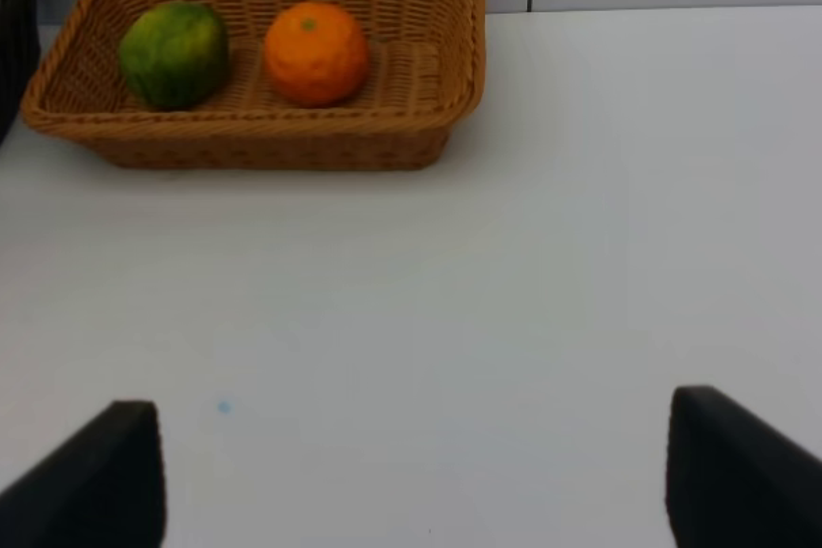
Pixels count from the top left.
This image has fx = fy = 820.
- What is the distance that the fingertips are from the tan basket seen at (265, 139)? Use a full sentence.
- Measured from the fingertips, the tan basket seen at (265, 139) is 0.411 m away.
